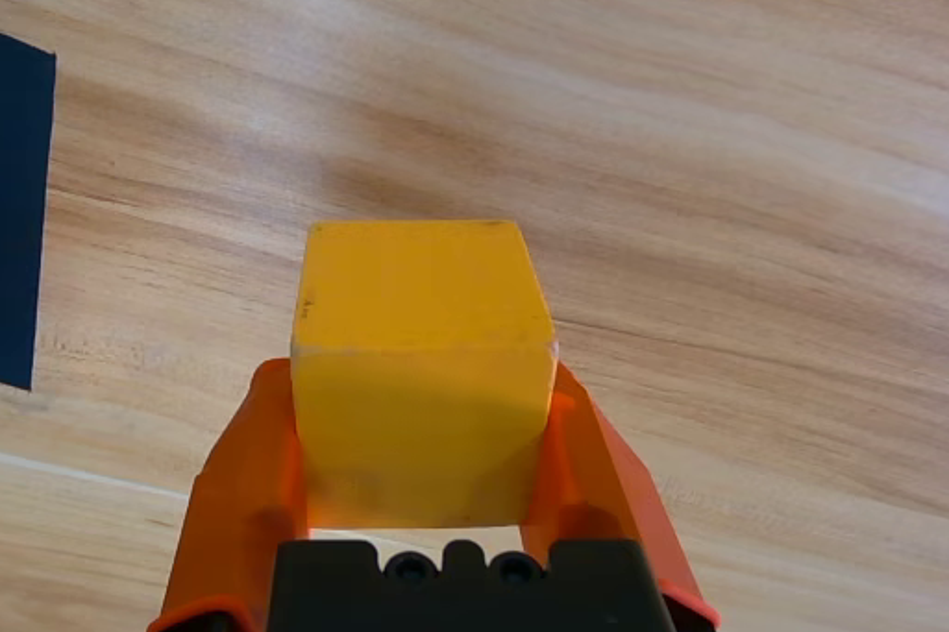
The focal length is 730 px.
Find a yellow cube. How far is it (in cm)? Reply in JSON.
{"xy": [424, 346], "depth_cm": 10.8}
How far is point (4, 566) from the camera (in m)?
0.260
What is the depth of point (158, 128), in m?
0.186
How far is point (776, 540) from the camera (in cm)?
25.1
